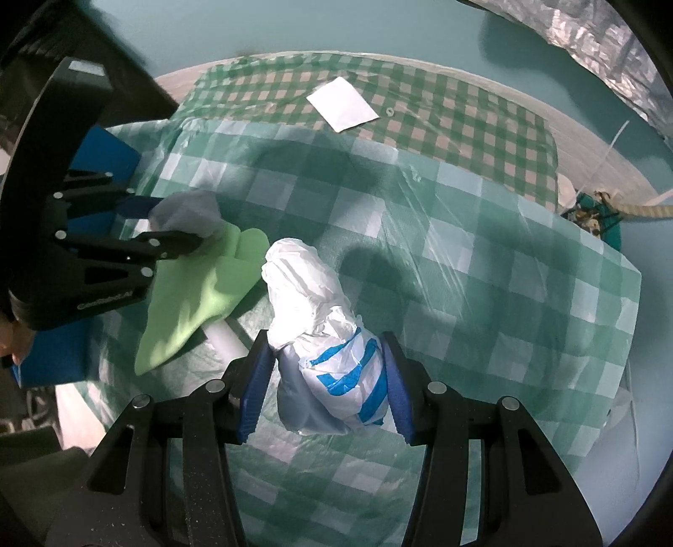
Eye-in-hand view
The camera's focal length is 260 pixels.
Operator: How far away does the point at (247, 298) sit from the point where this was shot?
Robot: 182 mm.
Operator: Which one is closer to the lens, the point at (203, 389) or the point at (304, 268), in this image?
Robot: The point at (203, 389).
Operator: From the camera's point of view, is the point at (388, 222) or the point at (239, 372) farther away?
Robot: The point at (388, 222).
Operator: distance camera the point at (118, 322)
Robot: 205 mm.
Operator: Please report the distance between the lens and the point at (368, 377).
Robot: 92 mm.
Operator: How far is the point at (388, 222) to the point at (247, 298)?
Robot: 113 mm.
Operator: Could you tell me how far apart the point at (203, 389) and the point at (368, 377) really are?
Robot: 60 mm.
